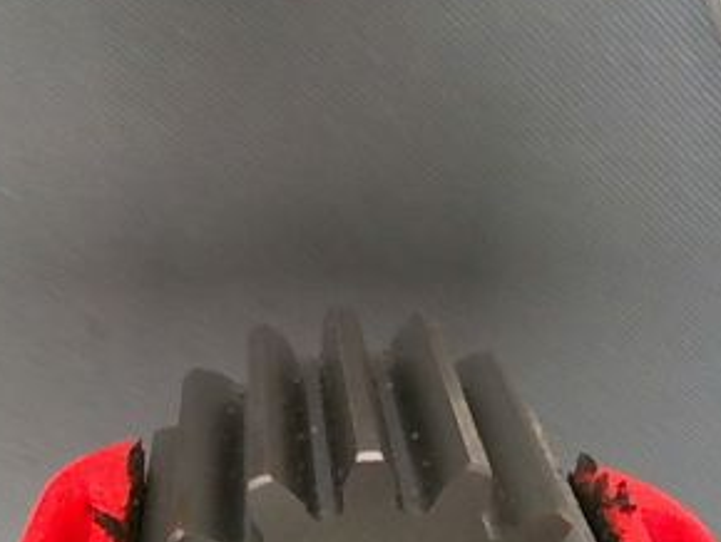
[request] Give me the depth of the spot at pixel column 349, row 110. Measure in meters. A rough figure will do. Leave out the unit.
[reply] 0.17
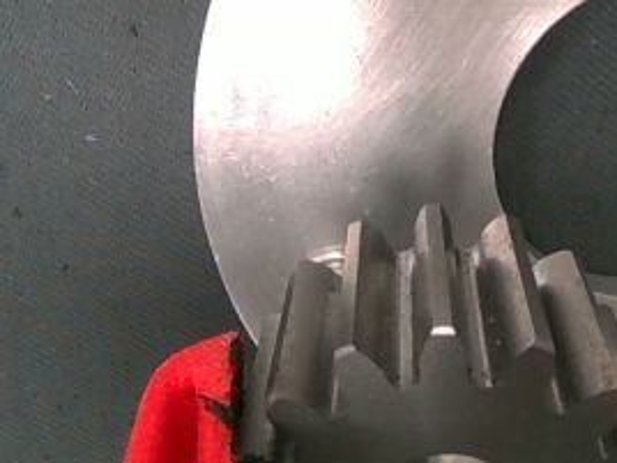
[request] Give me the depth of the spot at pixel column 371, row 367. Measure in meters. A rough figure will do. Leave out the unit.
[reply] 0.08
